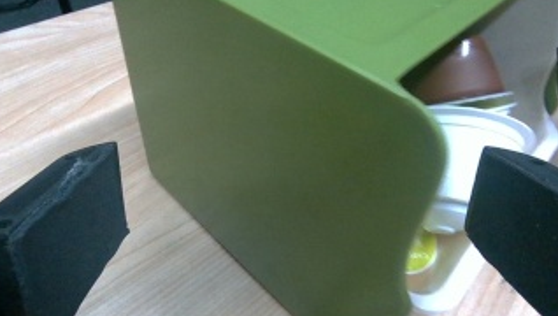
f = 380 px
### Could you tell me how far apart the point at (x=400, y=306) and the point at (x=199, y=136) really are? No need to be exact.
9 centimeters

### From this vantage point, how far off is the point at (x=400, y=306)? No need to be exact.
11 centimeters

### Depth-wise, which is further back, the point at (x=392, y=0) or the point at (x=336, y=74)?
The point at (x=392, y=0)

